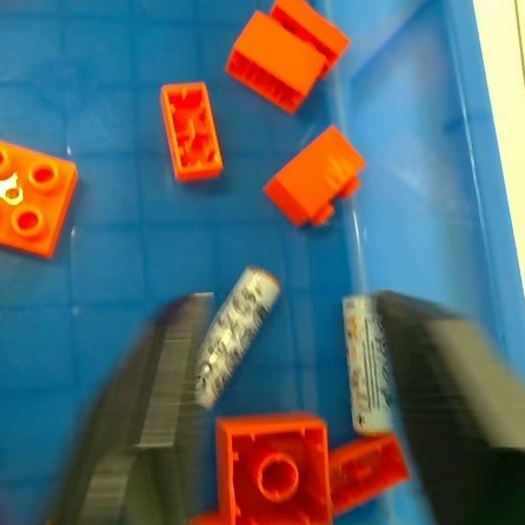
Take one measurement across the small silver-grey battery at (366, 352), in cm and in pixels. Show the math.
Actual size ≈ 4.9 cm
Edges: (361, 295), (374, 434)
Size in pixels = √((374 − 361)² + (434 − 295)²) = 140 px
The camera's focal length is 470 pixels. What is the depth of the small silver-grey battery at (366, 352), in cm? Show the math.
Distance = focal length × actual size / size in pixels = 470 × 4.9 / 140 = 16.4 cm
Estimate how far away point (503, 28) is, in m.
0.20
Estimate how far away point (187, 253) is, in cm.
16.7
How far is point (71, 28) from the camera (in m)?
0.17
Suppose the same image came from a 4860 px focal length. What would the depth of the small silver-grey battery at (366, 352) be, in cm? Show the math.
Distance = focal length × actual size / size in pixels = 4860 × 4.9 / 140 = 170.1 cm
